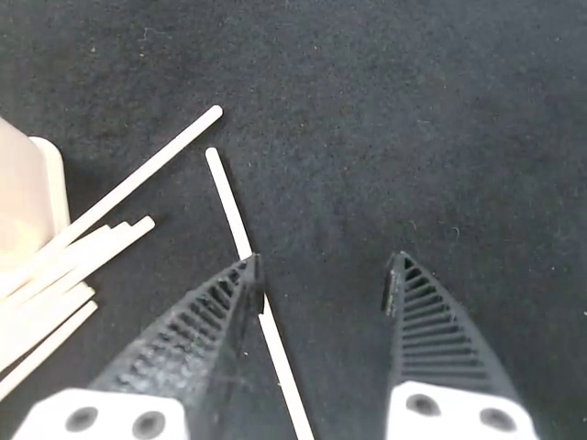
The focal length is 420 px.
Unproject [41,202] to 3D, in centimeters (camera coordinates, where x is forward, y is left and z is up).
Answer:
(18.4, 10.8, 0.5)

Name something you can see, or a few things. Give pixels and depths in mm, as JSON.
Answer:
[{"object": "single chopstick", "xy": [230, 203], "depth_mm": 191}]

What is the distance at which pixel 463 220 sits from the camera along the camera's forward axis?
7.09 inches

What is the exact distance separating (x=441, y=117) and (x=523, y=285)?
8.1 cm

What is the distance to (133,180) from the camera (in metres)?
0.199

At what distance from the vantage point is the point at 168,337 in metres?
0.093

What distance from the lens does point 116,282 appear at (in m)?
0.188

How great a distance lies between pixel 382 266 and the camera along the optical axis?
179 millimetres

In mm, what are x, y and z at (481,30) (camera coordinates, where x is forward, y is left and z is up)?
(203, -94, 89)

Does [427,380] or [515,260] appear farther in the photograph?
[515,260]

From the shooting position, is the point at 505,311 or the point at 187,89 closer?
the point at 505,311

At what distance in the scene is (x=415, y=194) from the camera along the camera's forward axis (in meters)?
0.185

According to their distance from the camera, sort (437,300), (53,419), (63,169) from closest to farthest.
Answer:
(53,419), (437,300), (63,169)

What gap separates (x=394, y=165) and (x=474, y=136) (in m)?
0.038

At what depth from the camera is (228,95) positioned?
20.8 centimetres

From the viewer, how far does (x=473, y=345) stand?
0.095m

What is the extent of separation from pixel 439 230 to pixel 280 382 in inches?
3.65

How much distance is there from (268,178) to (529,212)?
114 millimetres
